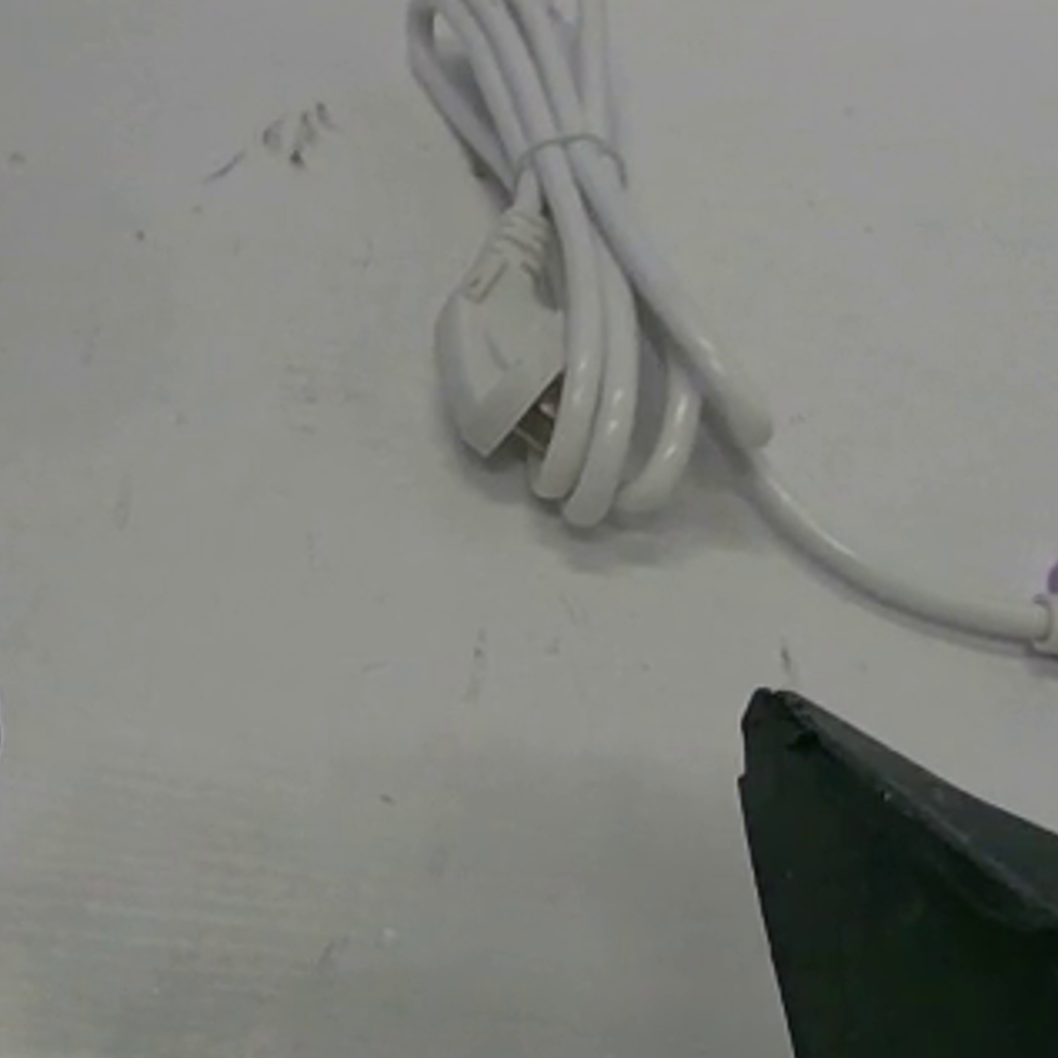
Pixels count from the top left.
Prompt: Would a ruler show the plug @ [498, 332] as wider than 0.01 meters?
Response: yes

